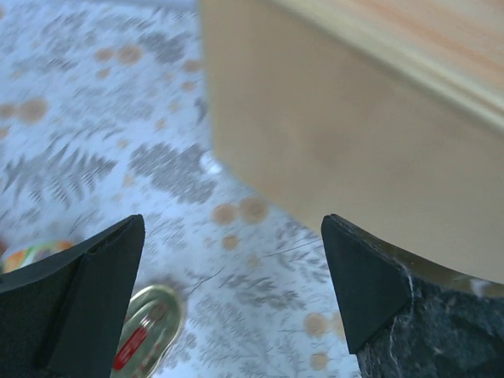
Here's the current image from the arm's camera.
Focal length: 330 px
Sideways distance, fingertips to the fern-print cloth near (85, 133) (cm)? A rough figure will do.
Answer:
Left 22 centimeters.
Would a move to the left bring the gripper in line with the oval tin near (155, 314)? Write 1 for yes and 0 for no.
Answer:
1
How far is the oval tin near (155, 314) in front of your fingers, counting only the direction they point (cm)? A rough figure will do.
Answer:
About 4 centimeters.
